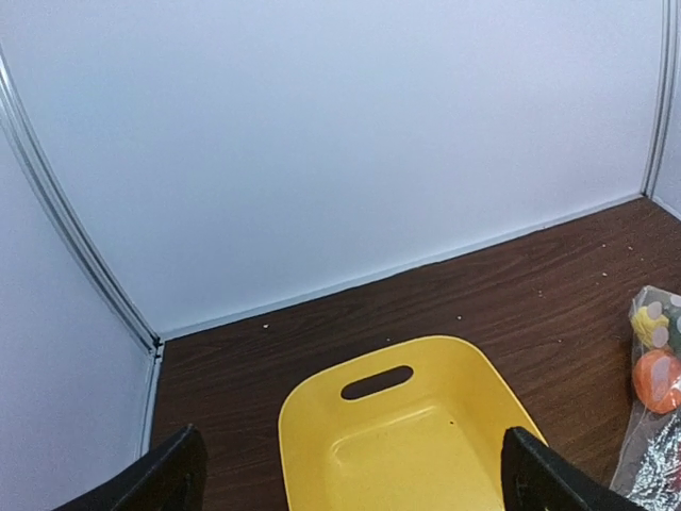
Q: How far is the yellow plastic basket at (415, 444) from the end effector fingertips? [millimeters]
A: ~326 millimetres
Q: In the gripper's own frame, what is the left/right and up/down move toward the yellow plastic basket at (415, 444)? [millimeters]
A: right by 73 millimetres, down by 252 millimetres
